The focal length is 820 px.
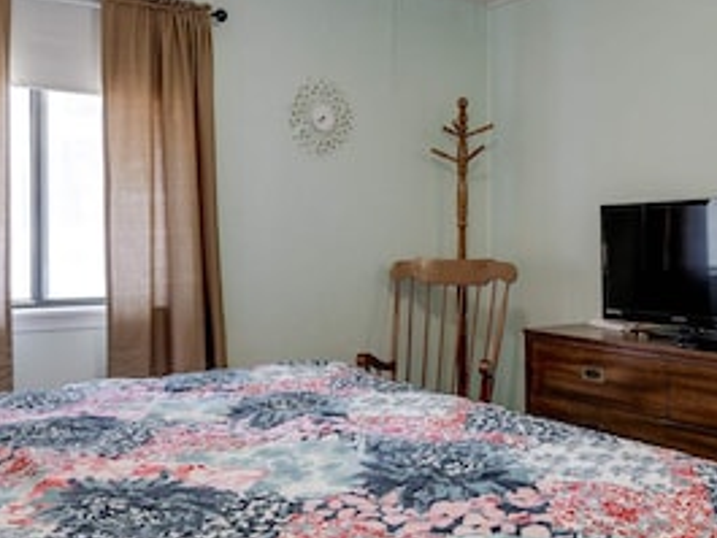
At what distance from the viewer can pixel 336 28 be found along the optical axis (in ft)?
13.7

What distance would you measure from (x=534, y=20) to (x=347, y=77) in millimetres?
1083

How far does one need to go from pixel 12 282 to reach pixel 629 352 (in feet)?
8.29

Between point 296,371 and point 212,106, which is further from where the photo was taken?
point 212,106

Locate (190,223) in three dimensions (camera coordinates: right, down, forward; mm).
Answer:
(-756, -213, 3671)

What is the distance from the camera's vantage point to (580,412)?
3.51m

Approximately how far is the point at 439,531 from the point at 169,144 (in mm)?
2678

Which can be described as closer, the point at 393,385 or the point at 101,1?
the point at 393,385

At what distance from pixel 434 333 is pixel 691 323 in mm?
1551

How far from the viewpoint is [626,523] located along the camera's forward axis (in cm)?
136

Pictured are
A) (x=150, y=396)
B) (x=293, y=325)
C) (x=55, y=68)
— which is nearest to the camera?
(x=150, y=396)

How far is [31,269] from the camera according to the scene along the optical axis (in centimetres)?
351

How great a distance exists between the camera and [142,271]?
142 inches

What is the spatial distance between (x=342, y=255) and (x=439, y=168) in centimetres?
79

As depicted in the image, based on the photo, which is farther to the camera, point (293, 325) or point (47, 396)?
point (293, 325)

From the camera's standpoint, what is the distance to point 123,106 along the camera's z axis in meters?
3.52

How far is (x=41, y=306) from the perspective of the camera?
351 cm

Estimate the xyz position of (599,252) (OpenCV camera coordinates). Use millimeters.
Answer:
(1184, -89, 4101)

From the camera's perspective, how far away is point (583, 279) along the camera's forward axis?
4.21 m

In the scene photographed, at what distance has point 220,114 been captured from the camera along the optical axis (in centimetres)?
384

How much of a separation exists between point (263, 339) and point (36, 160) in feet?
4.40

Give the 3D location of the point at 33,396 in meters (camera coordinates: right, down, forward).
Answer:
(-0.95, 0.37, 2.42)

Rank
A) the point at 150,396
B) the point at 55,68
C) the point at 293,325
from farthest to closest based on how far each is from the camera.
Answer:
the point at 293,325 > the point at 55,68 > the point at 150,396
